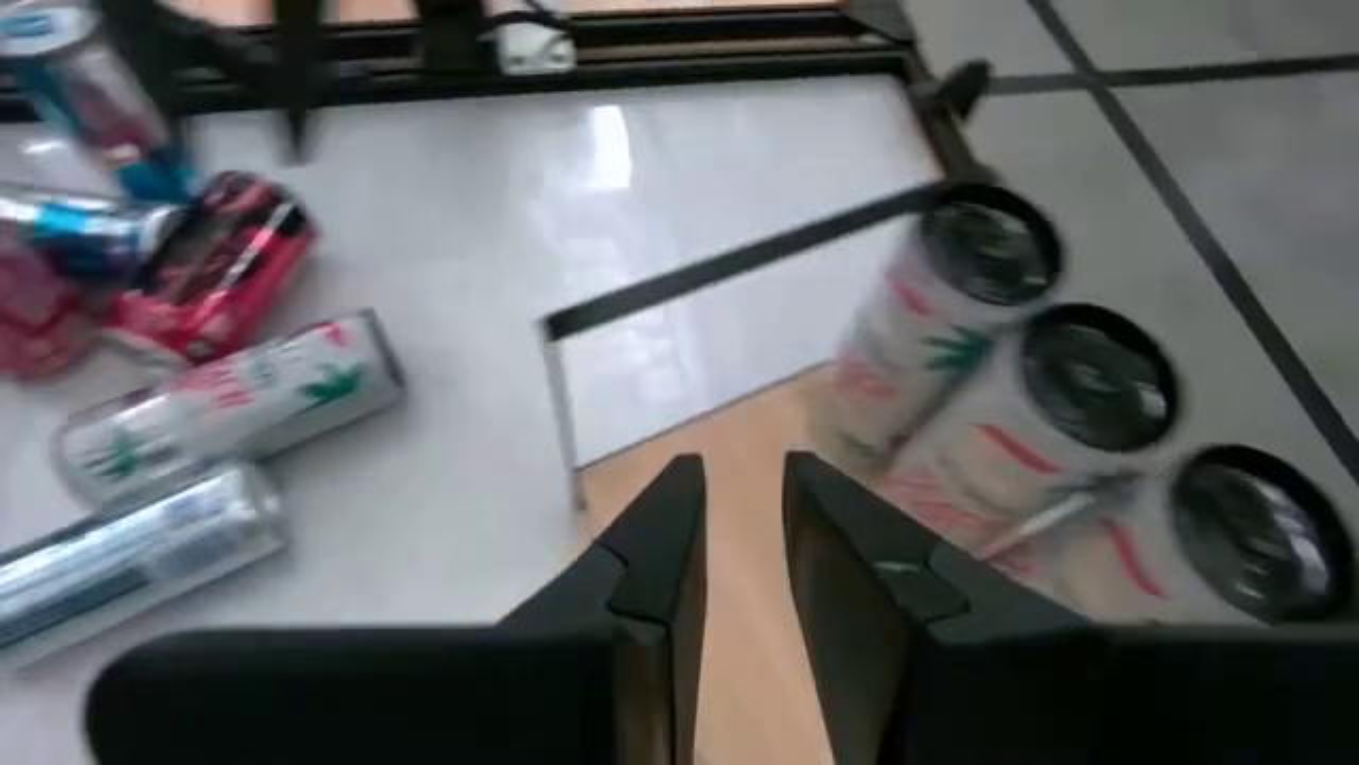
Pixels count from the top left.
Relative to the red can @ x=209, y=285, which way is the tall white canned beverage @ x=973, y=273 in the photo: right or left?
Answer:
Right.
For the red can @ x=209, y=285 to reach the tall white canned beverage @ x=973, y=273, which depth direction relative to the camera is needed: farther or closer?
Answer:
Closer.
